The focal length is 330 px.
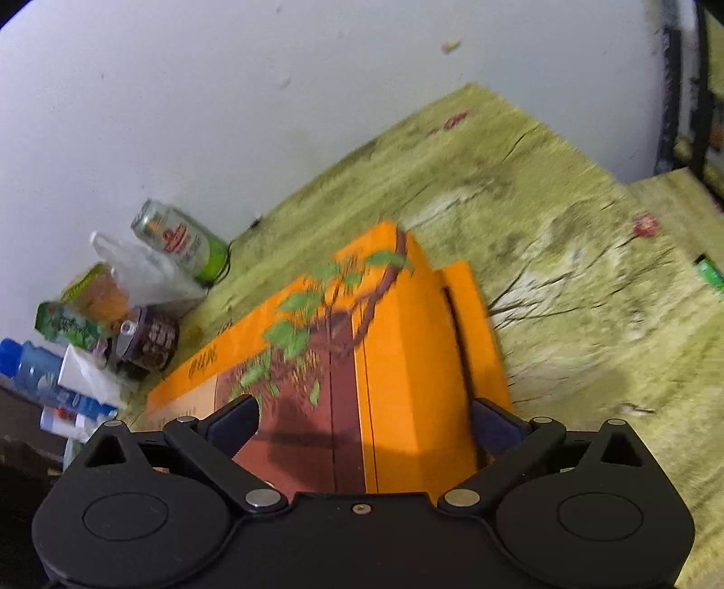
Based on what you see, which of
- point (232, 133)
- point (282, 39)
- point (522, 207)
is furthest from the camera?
point (232, 133)

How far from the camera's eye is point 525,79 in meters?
0.385

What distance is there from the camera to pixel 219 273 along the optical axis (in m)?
0.498

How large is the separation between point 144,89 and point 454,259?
43.4 centimetres

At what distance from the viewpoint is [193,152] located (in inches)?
15.28

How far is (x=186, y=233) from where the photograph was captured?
17.32 inches

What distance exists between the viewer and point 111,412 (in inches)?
21.14

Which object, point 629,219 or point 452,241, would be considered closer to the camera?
point 629,219

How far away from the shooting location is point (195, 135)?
370mm

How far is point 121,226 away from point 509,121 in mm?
580

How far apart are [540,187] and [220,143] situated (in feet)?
1.314

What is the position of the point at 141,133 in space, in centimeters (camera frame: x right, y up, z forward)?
(-30.4, 25.1, 33.8)

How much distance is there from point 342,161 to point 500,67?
0.286m

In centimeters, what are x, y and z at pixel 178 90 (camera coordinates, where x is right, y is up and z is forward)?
(-23.7, 28.9, 31.2)

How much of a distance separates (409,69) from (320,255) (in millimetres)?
286

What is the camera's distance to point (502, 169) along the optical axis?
0.966ft

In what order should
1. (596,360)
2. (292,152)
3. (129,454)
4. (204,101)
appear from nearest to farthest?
(129,454) → (596,360) → (204,101) → (292,152)

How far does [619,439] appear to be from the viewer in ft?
0.227

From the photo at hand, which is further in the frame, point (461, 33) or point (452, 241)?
point (461, 33)

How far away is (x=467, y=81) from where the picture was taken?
0.386 meters

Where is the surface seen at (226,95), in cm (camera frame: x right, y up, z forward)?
(-17.7, 28.5, 33.9)

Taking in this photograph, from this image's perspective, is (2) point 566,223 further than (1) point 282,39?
No

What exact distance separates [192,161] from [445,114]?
35.6 cm
